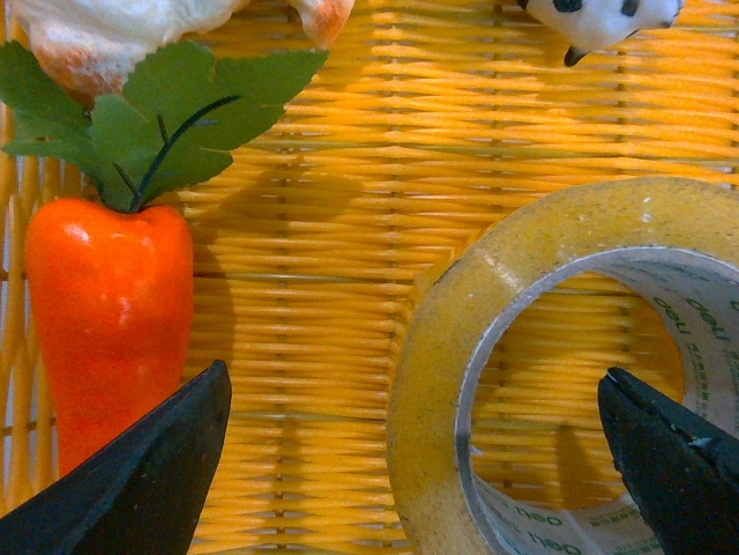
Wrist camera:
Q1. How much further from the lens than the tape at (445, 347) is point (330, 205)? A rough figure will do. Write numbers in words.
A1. Two inches

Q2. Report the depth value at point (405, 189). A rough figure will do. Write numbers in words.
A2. Six inches

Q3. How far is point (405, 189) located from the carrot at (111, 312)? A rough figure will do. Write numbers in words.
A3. Four inches

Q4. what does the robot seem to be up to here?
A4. it looks like the gripper is open over a woven surface, possibly about to pick up one of the items on it.

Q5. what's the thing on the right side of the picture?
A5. a roll of clear tape

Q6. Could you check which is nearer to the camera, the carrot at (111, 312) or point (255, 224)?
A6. The carrot at (111, 312)

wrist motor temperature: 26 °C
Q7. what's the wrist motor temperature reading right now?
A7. the wrist motor is reading 26 °c.

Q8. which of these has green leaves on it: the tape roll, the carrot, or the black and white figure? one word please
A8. carrot

